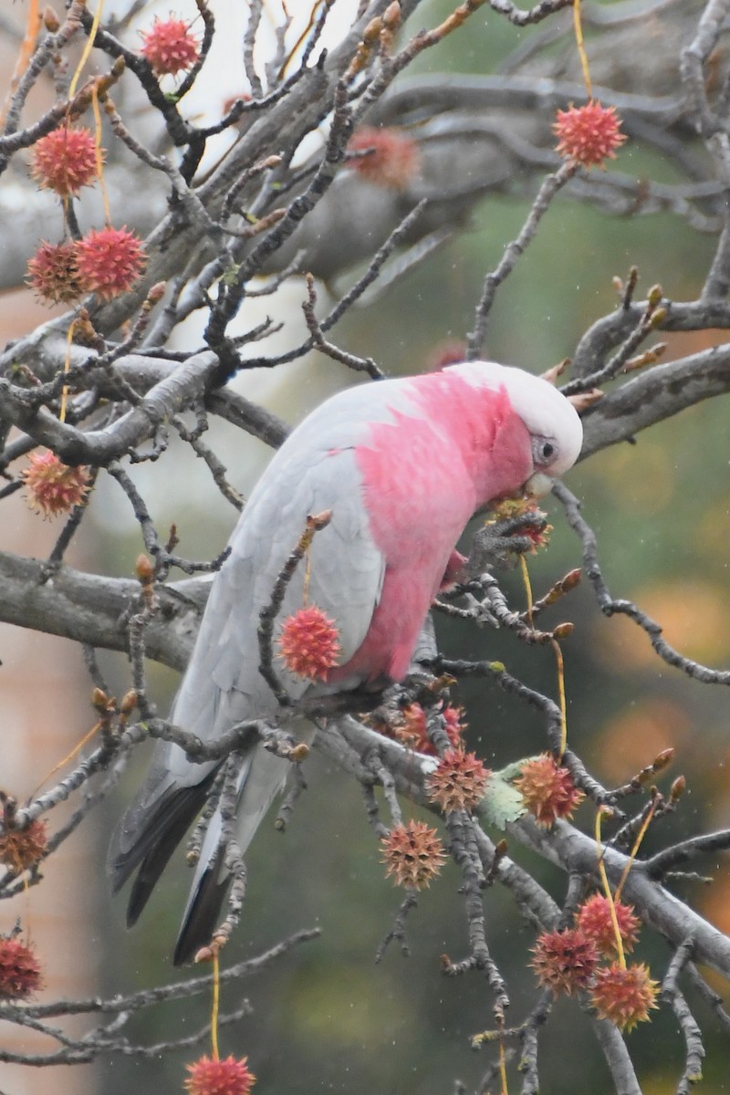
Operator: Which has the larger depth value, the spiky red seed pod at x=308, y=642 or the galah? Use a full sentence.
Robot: Of the spiky red seed pod at x=308, y=642 and the galah, the more distant from the viewpoint is the galah.
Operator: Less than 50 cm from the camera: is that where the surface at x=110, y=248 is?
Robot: nope
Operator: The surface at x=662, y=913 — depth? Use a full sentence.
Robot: As far as I can tell, the surface at x=662, y=913 is 81.7 cm from the camera.
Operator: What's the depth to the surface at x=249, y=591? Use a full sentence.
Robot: In this image, the depth of the surface at x=249, y=591 is roughly 92.0 cm.
